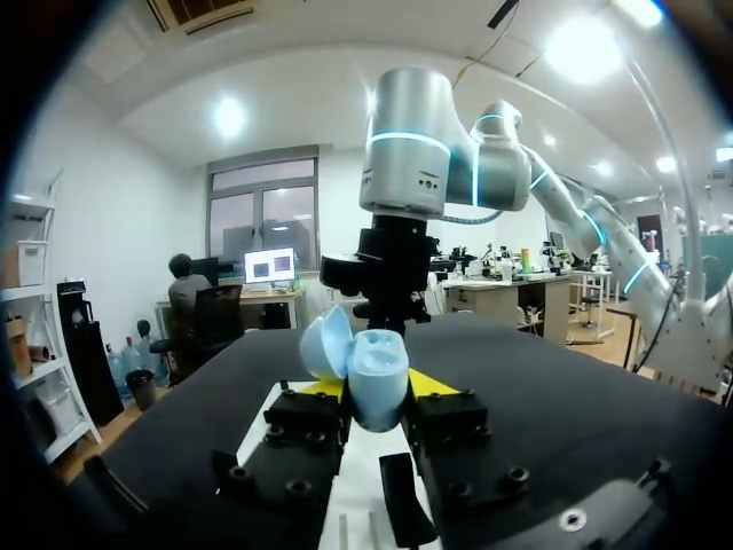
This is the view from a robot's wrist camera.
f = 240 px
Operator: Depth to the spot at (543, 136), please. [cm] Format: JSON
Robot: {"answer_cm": 209.8}
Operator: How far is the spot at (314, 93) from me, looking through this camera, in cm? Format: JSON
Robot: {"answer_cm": 158.8}
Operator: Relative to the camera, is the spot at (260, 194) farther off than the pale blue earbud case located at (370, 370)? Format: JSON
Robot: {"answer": true}
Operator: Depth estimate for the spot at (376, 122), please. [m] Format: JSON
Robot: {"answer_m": 0.224}
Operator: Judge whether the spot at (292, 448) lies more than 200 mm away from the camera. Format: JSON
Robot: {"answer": false}
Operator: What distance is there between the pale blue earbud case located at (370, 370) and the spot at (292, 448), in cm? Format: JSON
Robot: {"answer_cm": 5.0}
